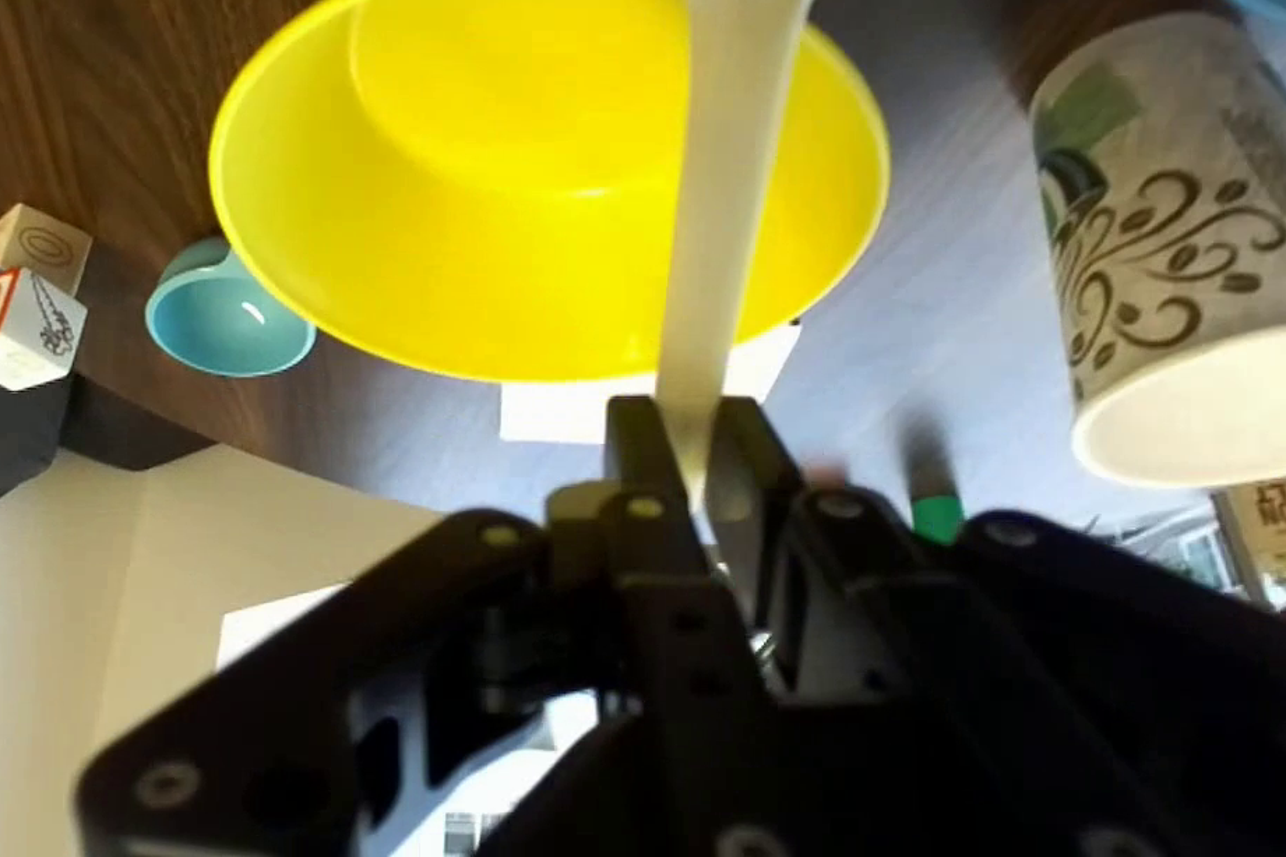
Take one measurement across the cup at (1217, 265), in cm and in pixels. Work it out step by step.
Actual span: about 13.2 cm
Edges: (1185, 14), (1245, 482)
Span in pixels = sqrt((1245 - 1185)^2 + (482 - 14)^2) = 472 px
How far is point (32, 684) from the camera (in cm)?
158.6
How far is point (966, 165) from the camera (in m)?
0.351
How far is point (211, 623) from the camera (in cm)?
157.9
